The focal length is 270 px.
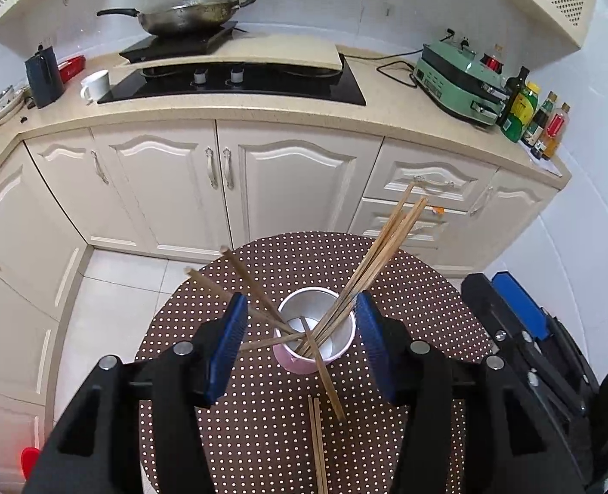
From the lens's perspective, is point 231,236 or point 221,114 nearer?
point 221,114

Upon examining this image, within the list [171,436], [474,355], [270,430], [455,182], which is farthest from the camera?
[455,182]

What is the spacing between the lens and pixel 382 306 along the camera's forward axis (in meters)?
0.384

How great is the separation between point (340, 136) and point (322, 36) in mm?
584

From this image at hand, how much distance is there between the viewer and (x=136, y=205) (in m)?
0.775

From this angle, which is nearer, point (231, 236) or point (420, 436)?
point (420, 436)

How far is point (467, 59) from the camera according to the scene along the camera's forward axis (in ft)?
1.708

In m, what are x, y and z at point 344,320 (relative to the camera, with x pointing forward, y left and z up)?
(0.264, -0.042, -0.076)

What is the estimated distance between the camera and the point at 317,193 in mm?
734

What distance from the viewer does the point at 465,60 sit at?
0.523 meters

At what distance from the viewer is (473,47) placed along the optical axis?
700mm

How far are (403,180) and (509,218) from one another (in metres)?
0.543

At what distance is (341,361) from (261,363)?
0.105m

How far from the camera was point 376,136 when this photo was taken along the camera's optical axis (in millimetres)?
566

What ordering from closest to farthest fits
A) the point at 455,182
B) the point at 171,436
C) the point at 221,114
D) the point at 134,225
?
the point at 171,436
the point at 221,114
the point at 455,182
the point at 134,225

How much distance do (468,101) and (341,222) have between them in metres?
0.559

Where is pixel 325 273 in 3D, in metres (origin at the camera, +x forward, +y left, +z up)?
(0.404, -0.032, -0.041)

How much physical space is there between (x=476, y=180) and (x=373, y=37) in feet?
2.194

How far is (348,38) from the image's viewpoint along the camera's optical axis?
779 mm

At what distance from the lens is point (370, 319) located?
100mm

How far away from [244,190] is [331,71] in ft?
1.421

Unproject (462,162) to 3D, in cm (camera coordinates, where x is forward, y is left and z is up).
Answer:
(61.0, -43.7, 22.6)
